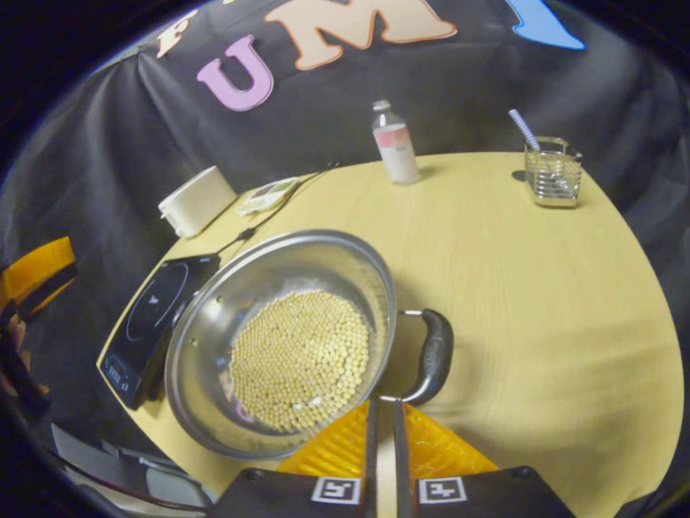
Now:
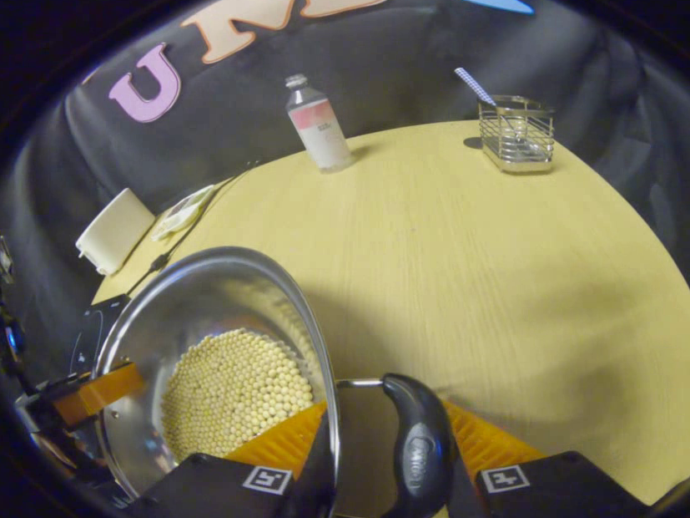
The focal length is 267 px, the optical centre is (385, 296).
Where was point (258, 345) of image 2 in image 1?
[334, 301]
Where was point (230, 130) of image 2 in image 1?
[317, 133]
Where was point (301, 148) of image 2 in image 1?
[378, 159]
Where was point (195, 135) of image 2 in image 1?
[284, 131]
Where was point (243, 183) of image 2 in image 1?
[324, 180]
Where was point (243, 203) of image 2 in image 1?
[325, 199]
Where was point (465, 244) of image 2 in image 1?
[490, 255]
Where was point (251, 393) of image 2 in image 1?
[322, 333]
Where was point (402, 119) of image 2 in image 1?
[466, 145]
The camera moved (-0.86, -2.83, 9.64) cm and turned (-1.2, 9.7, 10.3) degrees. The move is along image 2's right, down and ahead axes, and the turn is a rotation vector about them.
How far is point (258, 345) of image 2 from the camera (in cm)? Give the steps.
Match in image 1: (334, 301)
Lens distortion: too large to triangulate
Depth ≈ 19.9 cm
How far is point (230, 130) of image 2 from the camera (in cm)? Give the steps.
Match in image 1: (317, 133)
Lens distortion: too large to triangulate
Depth ≈ 40.3 cm
